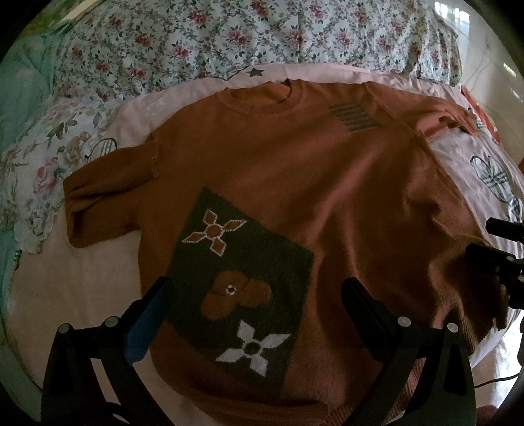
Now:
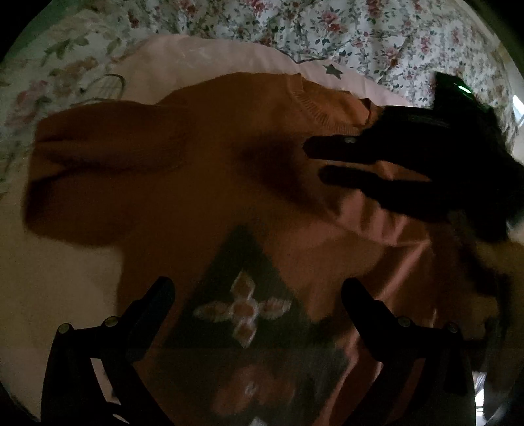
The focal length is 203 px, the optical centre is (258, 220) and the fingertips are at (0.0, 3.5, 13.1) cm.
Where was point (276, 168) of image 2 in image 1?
[222, 151]
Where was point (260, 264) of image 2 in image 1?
[219, 202]
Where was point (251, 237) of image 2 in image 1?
[211, 191]
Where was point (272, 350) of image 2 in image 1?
[242, 256]
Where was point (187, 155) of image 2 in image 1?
[165, 165]
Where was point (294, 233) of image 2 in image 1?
[240, 179]
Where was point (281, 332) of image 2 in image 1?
[244, 240]
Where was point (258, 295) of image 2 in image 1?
[220, 221]
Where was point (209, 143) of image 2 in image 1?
[177, 154]
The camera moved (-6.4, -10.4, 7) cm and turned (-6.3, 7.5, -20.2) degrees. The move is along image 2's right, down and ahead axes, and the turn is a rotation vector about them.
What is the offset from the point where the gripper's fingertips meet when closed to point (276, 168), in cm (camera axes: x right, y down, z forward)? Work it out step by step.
In image 1: (222, 151)
Lens distortion: too large to triangulate
Depth ≈ 19.8 cm
Right of the camera = (x - centre x) * depth / focal length = (276 - 258) * 19.8 / 203 = 1.8 cm
Down from the camera = (y - centre y) * depth / focal length = (168 - 220) * 19.8 / 203 = -5.1 cm
From the fingertips = (right, down, depth) - fingertips = (1.8, -5.1, 19.8) - (0.0, 3.5, 13.1) = (1.8, -8.6, 6.7) cm
Between the fingers? no
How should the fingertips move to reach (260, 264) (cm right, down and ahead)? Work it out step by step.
In image 1: (219, 202)
Lens distortion: small
With the camera's turn undone = (219, 202) rotated by (6.3, -7.5, 20.2) degrees = (203, 161)
Parallax in y = 161 - 264 = -103 px
Pixels from centre = 161 - 220 = -59 px
Depth = (focal length * move down - pixels from centre * move ahead) / parallax = (203 * (-10.4) - (-59) * 7) / (-103) = (-2111.2 - (-413)) / (-103) = -1698.2 / (-103) = 16.5 cm
Right of the camera = (x - centre x) * depth / focal length = (260 - 258) * 16.5 / 203 = 0.2 cm
Down from the camera = (y - centre y) * depth / focal length = (264 - 220) * 16.5 / 203 = 3.6 cm
From the fingertips = (right, down, depth) - fingertips = (0.2, 3.6, 16.5) - (0.0, 3.5, 13.1) = (0.2, 0.1, 3.4) cm
Between the fingers? no
